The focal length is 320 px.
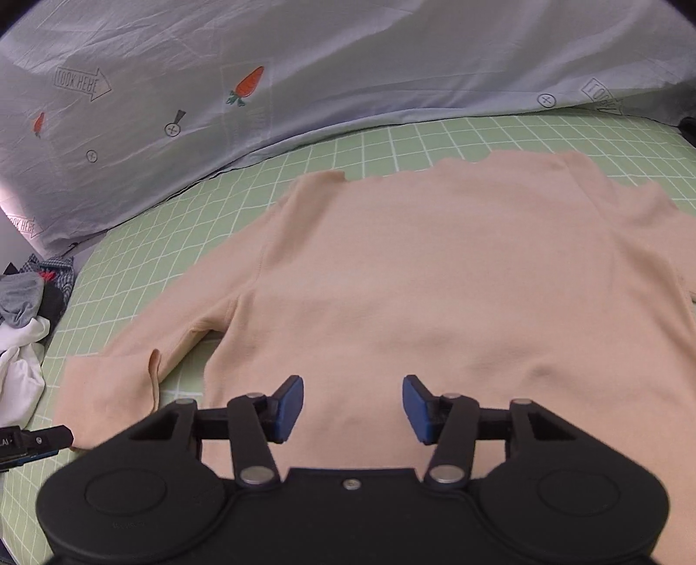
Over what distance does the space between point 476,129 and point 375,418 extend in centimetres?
38.8

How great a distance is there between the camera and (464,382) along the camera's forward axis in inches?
6.84

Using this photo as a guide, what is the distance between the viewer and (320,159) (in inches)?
16.05

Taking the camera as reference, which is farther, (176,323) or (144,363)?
(176,323)

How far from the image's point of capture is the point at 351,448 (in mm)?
167

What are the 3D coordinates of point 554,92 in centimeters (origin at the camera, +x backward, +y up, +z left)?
(-34.5, 31.6, -30.2)

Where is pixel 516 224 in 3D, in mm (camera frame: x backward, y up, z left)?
(-244, 64, -137)

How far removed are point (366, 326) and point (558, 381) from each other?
0.129m

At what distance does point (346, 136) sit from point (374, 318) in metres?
0.341

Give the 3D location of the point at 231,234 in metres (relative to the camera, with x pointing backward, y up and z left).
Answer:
(-0.344, 0.075, 0.140)

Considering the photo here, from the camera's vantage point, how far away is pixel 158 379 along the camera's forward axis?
0.739 ft

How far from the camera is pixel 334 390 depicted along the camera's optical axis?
0.628 ft

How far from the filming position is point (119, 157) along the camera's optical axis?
422mm

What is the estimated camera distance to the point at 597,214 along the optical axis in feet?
0.752

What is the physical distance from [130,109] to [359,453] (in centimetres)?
56.8

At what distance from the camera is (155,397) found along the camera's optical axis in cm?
22.0

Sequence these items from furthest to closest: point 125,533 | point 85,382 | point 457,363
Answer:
point 85,382 > point 457,363 > point 125,533

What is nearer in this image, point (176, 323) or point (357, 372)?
point (357, 372)

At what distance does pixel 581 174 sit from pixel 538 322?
0.210 m

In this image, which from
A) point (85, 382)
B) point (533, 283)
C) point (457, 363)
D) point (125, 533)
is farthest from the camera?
point (85, 382)

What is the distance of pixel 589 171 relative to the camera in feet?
0.870

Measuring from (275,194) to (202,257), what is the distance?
11.9 cm

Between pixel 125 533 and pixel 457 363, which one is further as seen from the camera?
pixel 457 363
